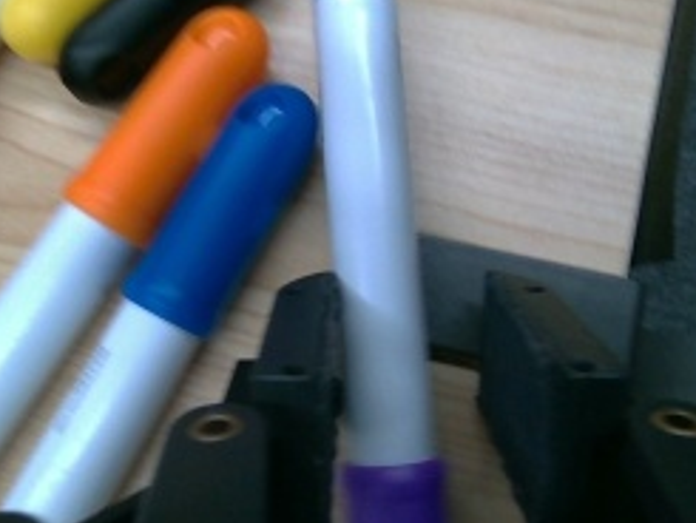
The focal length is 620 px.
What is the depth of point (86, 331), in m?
0.114
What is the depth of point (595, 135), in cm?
12.1
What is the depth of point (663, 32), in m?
0.125
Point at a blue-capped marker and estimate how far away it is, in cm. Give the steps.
Pixel: (183, 282)
Edge pixels: (125, 283), (208, 333)
Size in the image = sqrt((208 - 125)^2 + (333 - 283)^2) = 97 px
Physical size: about 1.6 cm
Depth = focal length * physical size / size in the image = 620 * 1.6 / 97 = 10.2 cm
